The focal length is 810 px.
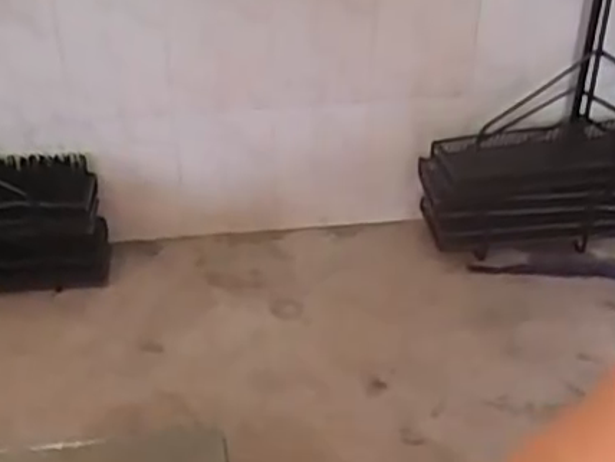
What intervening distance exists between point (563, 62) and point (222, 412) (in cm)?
125.5

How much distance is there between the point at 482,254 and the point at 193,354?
0.674 m

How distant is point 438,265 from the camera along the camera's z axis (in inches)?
68.00

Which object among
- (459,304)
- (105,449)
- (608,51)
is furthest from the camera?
(608,51)

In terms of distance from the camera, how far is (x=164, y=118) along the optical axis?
1.632 metres

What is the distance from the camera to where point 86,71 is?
4.984 ft

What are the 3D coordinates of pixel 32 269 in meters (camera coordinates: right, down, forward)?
(-0.568, 0.081, 1.631)

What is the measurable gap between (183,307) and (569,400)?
0.728m

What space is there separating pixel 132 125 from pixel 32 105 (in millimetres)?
204

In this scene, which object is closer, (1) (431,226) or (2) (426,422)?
(2) (426,422)

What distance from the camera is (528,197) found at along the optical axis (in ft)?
5.429

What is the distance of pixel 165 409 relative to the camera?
1.437 metres

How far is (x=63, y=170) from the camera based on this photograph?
5.340 feet

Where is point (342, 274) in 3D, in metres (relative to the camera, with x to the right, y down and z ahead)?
(0.070, 0.088, 1.672)

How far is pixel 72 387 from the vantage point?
1442 mm

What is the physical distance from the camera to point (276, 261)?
174.7cm

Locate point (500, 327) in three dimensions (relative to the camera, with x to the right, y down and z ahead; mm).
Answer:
(365, 183, 1585)

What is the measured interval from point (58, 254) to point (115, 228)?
0.216 meters

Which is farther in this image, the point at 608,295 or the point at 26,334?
the point at 608,295

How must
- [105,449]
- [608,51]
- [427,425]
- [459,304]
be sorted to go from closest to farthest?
[105,449] < [427,425] < [459,304] < [608,51]

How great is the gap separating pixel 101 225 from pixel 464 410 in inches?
32.35

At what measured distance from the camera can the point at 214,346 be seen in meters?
1.495
